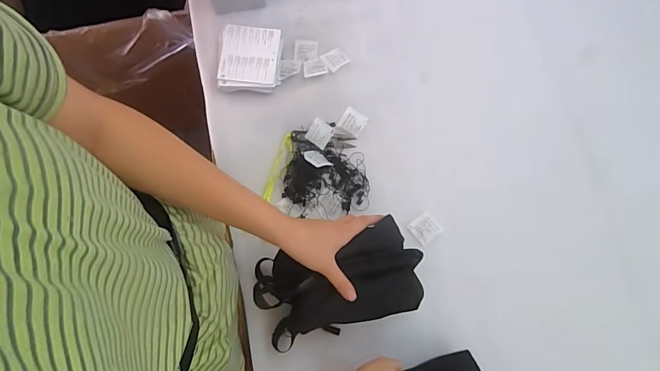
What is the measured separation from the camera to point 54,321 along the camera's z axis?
211mm

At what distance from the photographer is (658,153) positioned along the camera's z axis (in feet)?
2.434

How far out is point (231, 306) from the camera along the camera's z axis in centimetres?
44.9

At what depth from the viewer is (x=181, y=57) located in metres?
0.928

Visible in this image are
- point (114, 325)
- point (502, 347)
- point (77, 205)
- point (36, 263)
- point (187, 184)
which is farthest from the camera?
point (502, 347)

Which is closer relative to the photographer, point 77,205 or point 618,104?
point 77,205

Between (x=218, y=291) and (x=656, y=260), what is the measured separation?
0.783m

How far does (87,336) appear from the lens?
0.754ft

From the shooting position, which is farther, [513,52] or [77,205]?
[513,52]

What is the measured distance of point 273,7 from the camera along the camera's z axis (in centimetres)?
69.4

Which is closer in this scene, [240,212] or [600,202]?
[240,212]

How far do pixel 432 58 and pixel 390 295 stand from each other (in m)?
0.417

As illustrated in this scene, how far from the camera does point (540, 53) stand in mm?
724

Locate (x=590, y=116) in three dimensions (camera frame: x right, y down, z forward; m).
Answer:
(0.475, -0.126, 0.736)

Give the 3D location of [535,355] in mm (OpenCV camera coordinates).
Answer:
(326, 270, 632)

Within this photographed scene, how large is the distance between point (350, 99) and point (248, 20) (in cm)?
23.4

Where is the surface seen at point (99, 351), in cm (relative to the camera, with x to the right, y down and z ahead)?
(-14.2, 10.2, 23.5)

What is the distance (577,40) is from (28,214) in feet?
2.778

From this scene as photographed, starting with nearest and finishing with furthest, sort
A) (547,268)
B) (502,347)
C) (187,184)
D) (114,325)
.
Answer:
(114,325)
(187,184)
(502,347)
(547,268)

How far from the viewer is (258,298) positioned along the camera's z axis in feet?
1.583

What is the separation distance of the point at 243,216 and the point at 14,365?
0.252 m

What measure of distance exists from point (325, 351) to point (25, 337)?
16.56 inches

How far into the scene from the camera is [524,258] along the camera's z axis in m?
0.689
